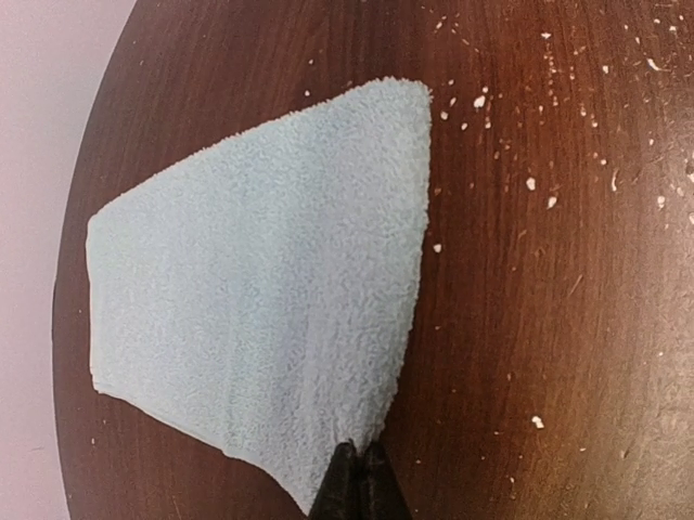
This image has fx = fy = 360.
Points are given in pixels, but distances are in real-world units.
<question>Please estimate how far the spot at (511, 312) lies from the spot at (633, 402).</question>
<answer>5.5 cm</answer>
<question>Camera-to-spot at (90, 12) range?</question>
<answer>34.8 cm</answer>
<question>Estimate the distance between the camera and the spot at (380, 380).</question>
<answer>12.6 cm</answer>
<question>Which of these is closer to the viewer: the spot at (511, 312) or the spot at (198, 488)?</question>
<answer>the spot at (511, 312)</answer>
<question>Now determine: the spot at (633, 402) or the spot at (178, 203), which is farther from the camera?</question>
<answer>the spot at (178, 203)</answer>
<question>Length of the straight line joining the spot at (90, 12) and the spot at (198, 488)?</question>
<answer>62.3 cm</answer>
